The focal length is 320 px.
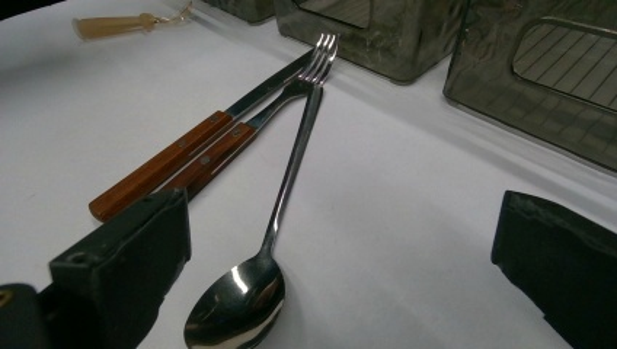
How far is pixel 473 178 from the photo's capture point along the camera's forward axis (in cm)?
16.4

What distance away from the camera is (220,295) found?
124 millimetres

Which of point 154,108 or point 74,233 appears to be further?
point 154,108

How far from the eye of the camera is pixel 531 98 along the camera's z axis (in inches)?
6.63

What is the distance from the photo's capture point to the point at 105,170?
202 millimetres

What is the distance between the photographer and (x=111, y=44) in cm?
33.1

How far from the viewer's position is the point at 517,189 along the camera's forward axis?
0.157m

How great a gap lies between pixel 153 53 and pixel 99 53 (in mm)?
64

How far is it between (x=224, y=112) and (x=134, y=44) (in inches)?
7.54

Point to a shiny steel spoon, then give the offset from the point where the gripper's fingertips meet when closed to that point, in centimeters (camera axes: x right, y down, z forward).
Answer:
[240, 301], offset (-3.5, 4.2, 0.8)

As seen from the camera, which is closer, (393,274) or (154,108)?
(393,274)

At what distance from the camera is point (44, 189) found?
0.197 meters

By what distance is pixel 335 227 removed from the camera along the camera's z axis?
155 millimetres

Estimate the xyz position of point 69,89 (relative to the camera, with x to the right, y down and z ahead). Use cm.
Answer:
(-21.2, -7.5, 27.8)

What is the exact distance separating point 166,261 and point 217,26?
31.2 cm

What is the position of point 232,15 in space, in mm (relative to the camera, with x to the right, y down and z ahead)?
(-82, -172, 340)

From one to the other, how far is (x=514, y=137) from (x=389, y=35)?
10.0cm

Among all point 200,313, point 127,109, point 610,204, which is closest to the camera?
point 200,313
